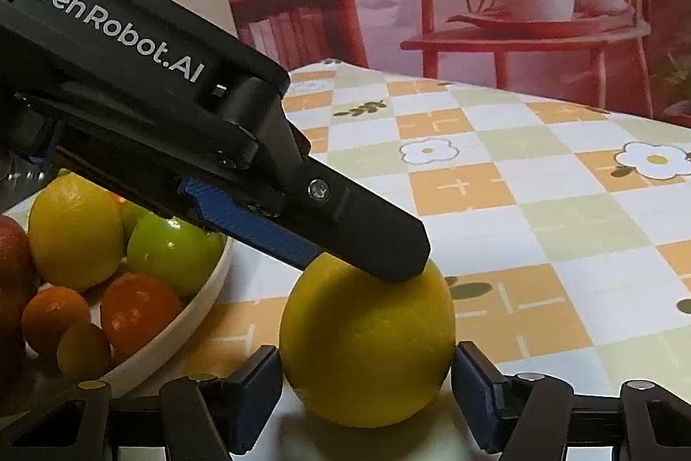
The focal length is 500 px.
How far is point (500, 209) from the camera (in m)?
0.265
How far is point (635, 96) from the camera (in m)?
0.827
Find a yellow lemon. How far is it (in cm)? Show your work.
Position in the image: (365, 347)
Opposite edges: (279, 336), (453, 348)
Size in the image = sqrt((453 - 279)**2 + (348 - 336)**2) = 174 px
Real size ~ 4.7 cm
Depth = focal length * real size / size in the image = 500 * 4.7 / 174 = 13.5 cm
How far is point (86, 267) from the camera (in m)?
0.234
